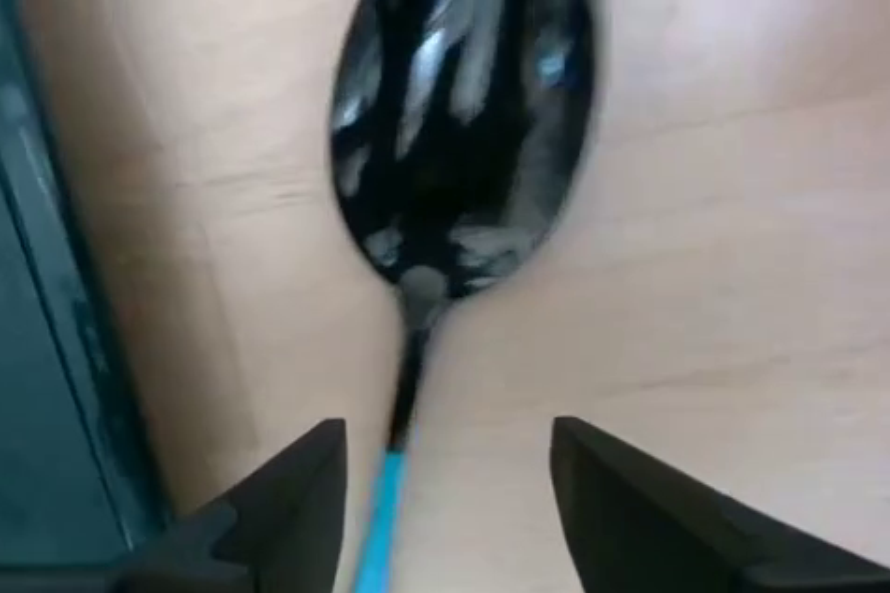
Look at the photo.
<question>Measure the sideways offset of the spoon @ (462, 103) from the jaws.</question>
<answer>0.002 metres to the right</answer>
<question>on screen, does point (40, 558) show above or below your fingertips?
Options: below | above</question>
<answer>below</answer>
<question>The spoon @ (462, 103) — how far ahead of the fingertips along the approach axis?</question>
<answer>0.011 metres</answer>
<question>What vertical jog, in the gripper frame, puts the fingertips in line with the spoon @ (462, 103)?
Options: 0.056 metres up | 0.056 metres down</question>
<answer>0.056 metres up</answer>
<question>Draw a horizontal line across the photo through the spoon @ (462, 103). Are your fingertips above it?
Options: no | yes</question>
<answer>no</answer>
